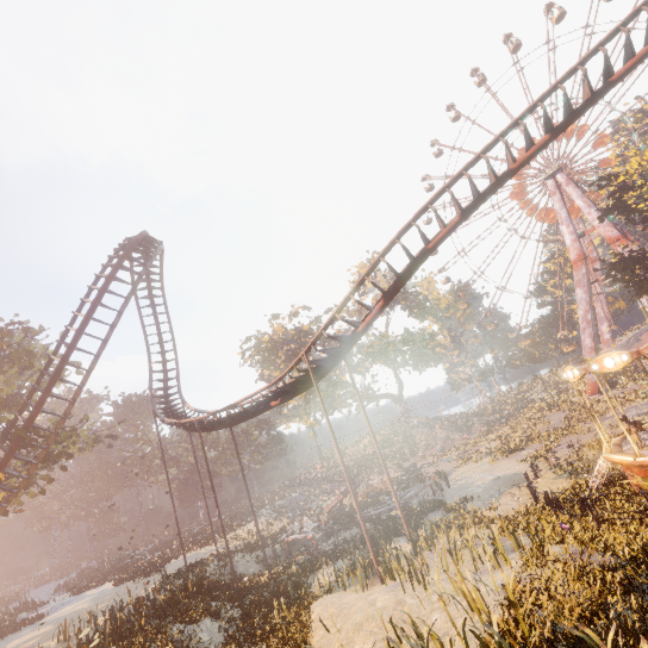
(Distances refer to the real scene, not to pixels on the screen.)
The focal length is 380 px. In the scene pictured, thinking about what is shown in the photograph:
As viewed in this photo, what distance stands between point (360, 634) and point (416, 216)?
14.1 meters

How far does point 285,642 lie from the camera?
13.1m

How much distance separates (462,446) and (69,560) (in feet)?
280

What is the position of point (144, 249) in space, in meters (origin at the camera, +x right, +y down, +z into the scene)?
(-13.47, -5.65, 29.57)

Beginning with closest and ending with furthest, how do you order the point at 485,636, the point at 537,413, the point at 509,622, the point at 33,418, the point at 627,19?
the point at 509,622 → the point at 485,636 → the point at 627,19 → the point at 33,418 → the point at 537,413

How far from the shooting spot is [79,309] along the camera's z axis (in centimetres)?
2250

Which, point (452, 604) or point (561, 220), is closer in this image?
point (452, 604)

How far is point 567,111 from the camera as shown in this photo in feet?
46.7

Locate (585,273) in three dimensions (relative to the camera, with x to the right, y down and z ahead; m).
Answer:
(31.45, -6.07, 44.15)

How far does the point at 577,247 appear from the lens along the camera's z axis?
44.8m

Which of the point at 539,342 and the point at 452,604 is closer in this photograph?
the point at 452,604

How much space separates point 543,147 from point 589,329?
125ft

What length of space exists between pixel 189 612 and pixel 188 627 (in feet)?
1.64

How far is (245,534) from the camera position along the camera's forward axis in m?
35.9

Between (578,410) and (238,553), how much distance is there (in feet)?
107

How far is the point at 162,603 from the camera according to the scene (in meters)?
18.0

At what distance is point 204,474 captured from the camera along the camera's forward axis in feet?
211

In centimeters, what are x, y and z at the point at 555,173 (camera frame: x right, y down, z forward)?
(2960, -1918, 4701)

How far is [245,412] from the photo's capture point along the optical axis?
22.8 m

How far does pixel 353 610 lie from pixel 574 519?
362 inches

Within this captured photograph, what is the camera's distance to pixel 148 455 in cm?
7049

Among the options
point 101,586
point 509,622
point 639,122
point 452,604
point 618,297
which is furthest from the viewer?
point 639,122

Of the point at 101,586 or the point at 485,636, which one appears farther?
the point at 101,586
